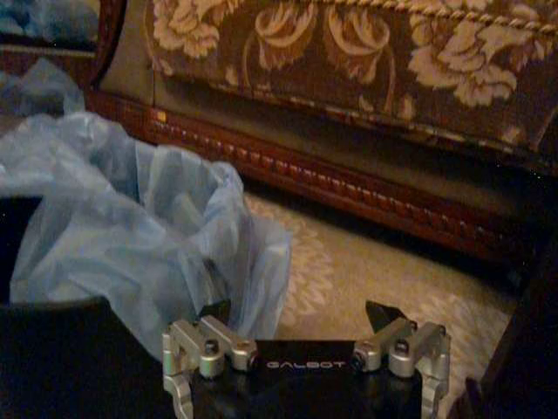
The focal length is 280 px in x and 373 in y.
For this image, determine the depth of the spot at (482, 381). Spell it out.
forty centimetres
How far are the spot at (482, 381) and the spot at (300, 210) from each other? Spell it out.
fifty-seven centimetres
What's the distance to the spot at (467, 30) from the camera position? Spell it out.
fifty-two centimetres
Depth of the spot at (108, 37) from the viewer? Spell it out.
eighty-four centimetres
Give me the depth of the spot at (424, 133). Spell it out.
fifty-seven centimetres
